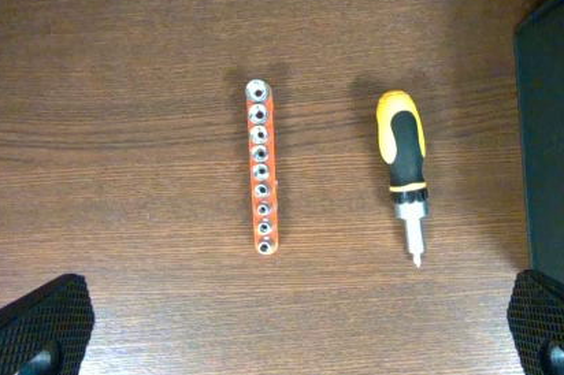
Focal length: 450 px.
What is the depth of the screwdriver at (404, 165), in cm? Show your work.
Physical size ≈ 12.4 cm
Opposite edges: (394, 90), (419, 267)
Size in pixels = √((419 - 394)² + (267 - 90)²) = 179 px
Distance = focal length · physical size / size in pixels = 450 · 12.4 / 179 = 31.2 cm
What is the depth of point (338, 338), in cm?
30.9
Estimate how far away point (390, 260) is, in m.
0.312
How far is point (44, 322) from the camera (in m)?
0.079
